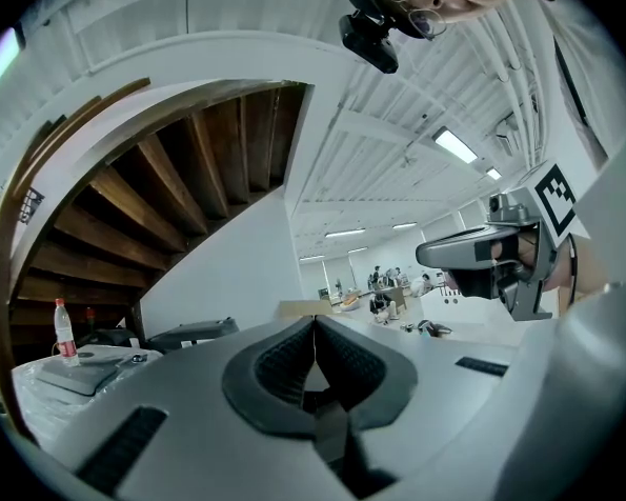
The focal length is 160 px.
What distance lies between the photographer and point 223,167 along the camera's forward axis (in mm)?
1036

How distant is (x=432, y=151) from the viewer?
1457 millimetres

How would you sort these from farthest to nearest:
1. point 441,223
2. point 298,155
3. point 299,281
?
1. point 441,223
2. point 299,281
3. point 298,155

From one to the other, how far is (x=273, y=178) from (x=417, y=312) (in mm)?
4828

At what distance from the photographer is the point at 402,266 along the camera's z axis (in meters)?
5.928

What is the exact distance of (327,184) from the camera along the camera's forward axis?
231.8 cm

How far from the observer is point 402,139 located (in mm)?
1291

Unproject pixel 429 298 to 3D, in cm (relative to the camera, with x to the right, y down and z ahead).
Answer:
(264.2, 111.9, 309.0)

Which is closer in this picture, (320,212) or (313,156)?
(313,156)

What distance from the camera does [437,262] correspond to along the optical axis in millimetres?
130

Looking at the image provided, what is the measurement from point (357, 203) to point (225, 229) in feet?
8.443

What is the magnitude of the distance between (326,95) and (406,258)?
6496mm

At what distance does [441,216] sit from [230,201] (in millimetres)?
6777

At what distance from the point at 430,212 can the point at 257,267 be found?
5.760m

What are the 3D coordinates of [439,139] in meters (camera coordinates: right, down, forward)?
(1.250, -1.065, 1.098)

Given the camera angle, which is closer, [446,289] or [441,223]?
[446,289]

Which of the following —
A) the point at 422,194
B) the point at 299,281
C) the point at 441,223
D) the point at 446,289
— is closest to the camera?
the point at 299,281

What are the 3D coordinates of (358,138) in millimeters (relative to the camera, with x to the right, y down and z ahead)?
(506, -1228, 1474)

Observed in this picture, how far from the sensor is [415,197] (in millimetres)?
3407

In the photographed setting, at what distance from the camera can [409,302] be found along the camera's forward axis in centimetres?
491.5

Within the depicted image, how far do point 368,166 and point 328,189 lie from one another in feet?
2.419

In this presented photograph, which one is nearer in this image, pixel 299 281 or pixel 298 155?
pixel 298 155

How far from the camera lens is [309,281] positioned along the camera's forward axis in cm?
595.7
